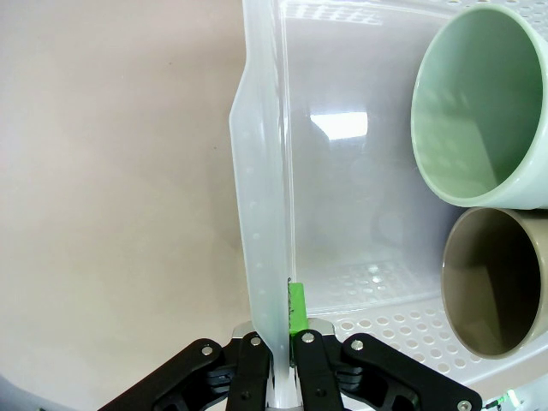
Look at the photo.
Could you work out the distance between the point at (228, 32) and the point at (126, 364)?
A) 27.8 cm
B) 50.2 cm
A)
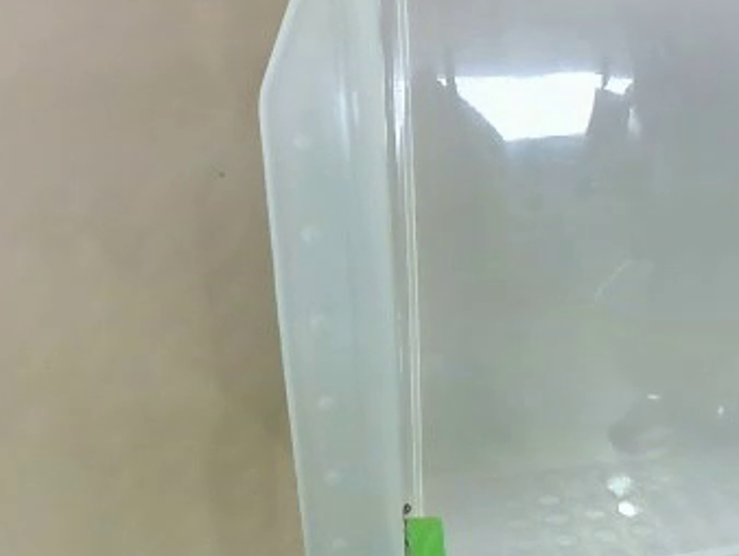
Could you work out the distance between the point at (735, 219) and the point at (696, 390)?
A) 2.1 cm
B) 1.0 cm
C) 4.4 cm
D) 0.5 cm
C)
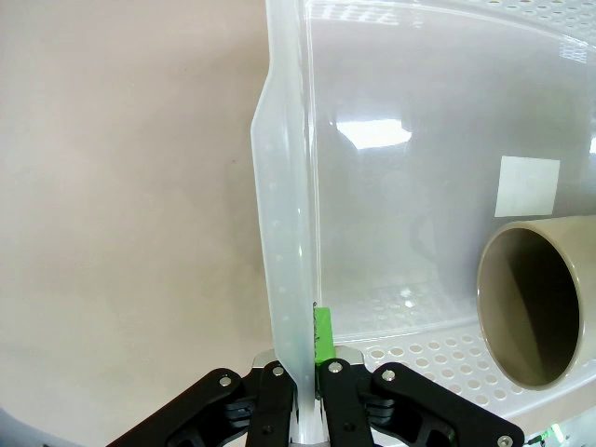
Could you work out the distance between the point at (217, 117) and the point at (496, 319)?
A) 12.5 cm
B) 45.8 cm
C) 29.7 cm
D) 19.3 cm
D)
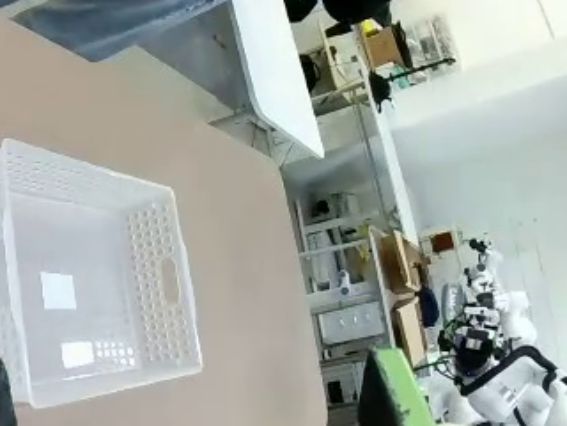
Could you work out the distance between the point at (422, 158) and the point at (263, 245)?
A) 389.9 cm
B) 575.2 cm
A)
